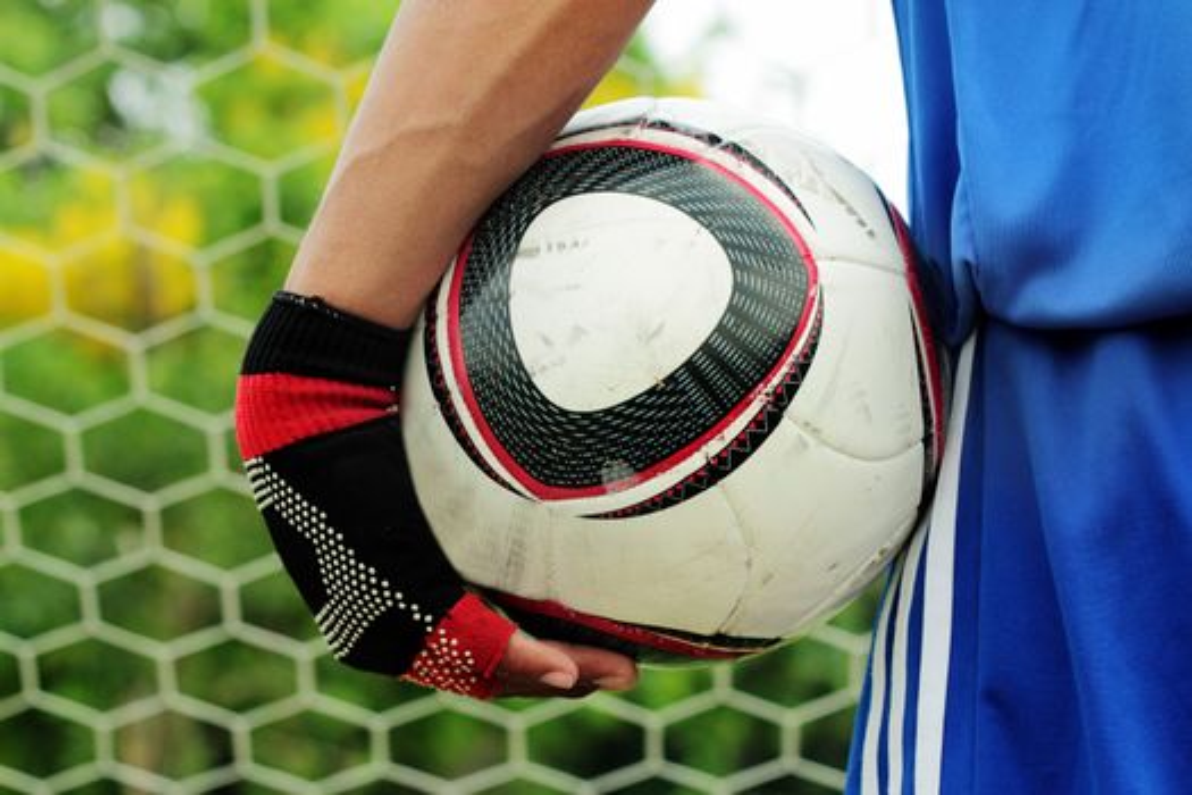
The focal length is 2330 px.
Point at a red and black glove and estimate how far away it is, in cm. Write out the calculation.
Pixel: (355, 498)
Endpoints: (273, 303), (441, 689)
Apparent size = sqrt((441 - 273)^2 + (689 - 303)^2) = 421 px
Physical size ≈ 16.4 cm
Distance from the camera = focal length * physical size / apparent size = 2330 * 16.4 / 421 = 90.8 cm
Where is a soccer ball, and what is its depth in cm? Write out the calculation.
Pixel: (675, 387)
Endpoints: (584, 641), (770, 123)
Apparent size = sqrt((770 - 584)^2 + (641 - 123)^2) = 550 px
Physical size ≈ 21.4 cm
Distance from the camera = focal length * physical size / apparent size = 2330 * 21.4 / 550 = 90.7 cm
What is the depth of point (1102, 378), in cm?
84.5
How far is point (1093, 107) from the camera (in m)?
0.833
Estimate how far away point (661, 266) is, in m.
0.892
